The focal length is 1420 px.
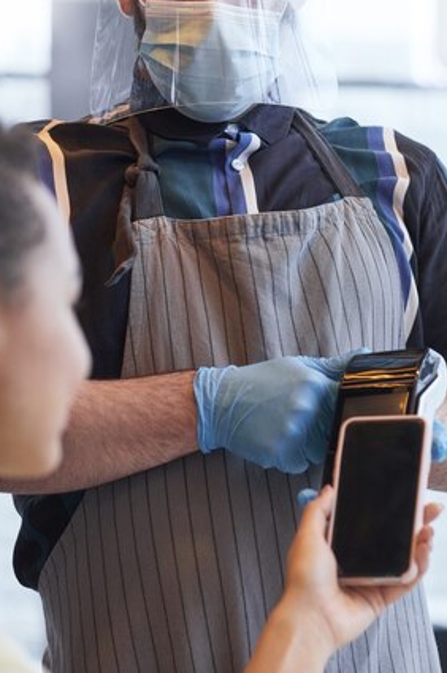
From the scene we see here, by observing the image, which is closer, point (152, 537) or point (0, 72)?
point (152, 537)

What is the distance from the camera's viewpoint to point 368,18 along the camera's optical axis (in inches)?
191

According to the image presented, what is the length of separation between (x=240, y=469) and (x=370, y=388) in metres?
0.20

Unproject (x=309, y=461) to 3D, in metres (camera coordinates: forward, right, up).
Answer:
(1.45, 0.09, -0.13)

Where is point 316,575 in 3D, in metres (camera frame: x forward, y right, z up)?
(1.19, 0.08, -0.20)

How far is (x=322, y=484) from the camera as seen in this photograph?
4.35ft

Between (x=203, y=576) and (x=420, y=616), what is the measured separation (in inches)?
10.2

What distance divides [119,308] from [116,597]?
0.30m

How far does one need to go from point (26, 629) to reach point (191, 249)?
10.8 ft

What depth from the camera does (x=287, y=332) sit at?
5.05 feet

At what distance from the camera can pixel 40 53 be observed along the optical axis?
4.70m

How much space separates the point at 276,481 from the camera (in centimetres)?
148

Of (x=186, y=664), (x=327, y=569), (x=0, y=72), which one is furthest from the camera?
(x=0, y=72)

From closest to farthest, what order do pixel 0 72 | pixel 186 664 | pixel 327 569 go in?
1. pixel 327 569
2. pixel 186 664
3. pixel 0 72

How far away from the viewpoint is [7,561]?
15.2 ft

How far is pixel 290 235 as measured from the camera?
1556 mm

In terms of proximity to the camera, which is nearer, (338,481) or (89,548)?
(338,481)

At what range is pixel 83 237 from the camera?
5.09 ft

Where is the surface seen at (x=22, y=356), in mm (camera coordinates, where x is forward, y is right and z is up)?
(928, -131, -13)

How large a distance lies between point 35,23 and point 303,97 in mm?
3200

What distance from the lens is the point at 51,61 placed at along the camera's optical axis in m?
4.68

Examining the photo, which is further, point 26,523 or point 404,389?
point 26,523

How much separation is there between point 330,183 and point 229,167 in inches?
4.6
